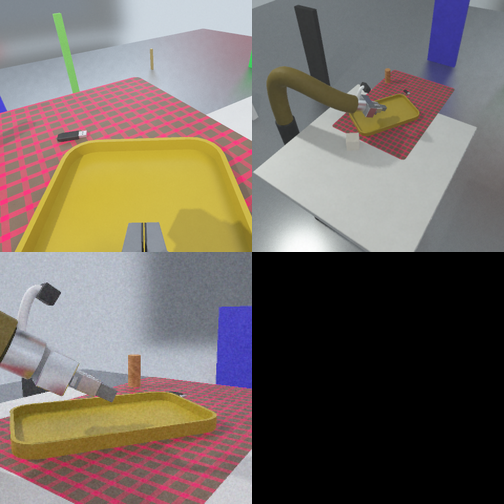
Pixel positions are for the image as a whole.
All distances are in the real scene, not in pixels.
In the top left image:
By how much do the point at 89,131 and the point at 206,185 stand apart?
0.199m

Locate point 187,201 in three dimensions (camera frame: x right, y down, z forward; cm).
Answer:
(6.3, 7.9, 22.3)

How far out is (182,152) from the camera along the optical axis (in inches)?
11.25

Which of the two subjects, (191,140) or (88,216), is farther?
(191,140)

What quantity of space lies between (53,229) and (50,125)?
207 millimetres

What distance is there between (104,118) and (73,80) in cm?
216.6

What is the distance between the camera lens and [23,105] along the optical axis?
2.657 metres

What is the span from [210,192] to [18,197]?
21.5 centimetres

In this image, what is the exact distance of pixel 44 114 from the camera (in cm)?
42.5

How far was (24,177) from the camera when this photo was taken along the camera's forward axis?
28.5 centimetres

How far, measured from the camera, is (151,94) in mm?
451

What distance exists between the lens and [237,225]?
0.639ft

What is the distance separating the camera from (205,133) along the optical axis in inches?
12.63

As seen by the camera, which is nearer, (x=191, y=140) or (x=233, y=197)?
(x=233, y=197)

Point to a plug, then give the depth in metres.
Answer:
(71, 136), 0.340 metres

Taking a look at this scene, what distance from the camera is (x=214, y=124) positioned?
0.338 metres

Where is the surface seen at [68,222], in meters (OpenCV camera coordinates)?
(-0.057, 0.095, 0.220)
